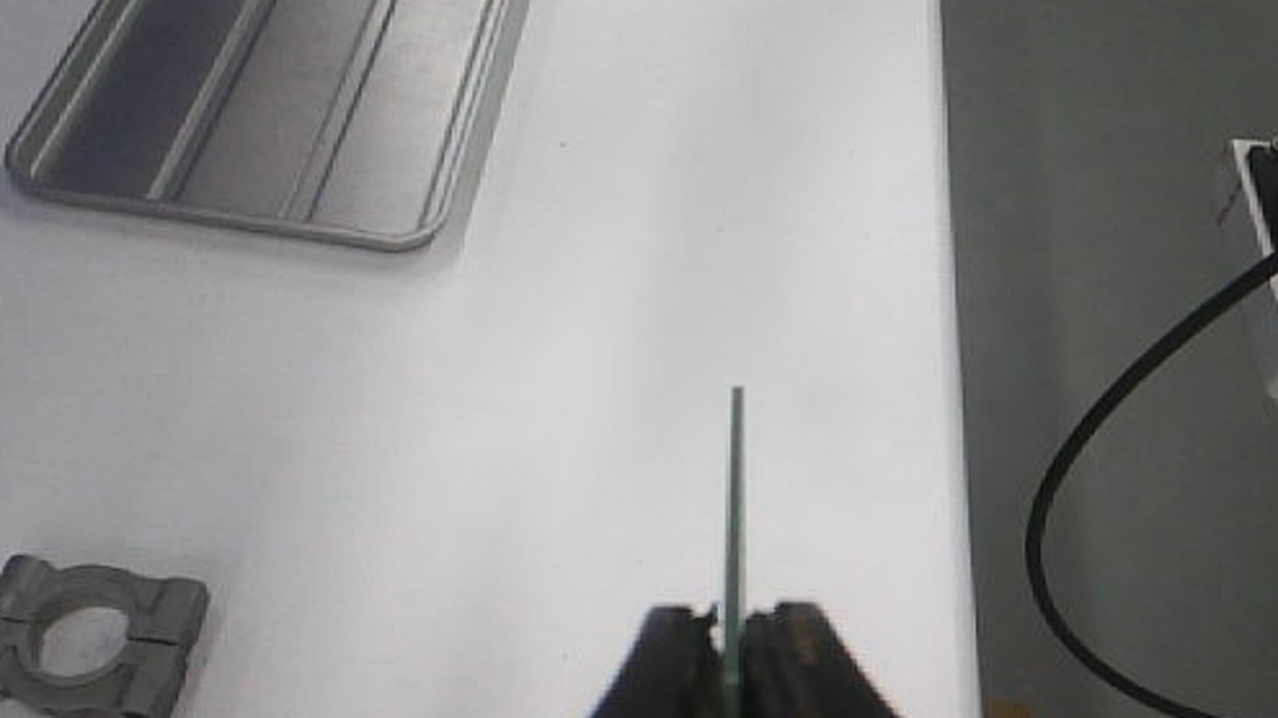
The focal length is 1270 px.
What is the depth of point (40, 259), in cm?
40.3
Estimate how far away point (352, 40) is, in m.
0.48
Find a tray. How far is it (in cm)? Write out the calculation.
Pixel: (287, 65)
Edge pixels: (100, 2), (508, 63)
Apparent size = √((508 - 100)² + (63 - 2)²) = 413 px
Actual size ≈ 14.8 cm
Depth = focal length × actual size / apparent size = 1270 × 14.8 / 413 = 45.5 cm
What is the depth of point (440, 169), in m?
0.45
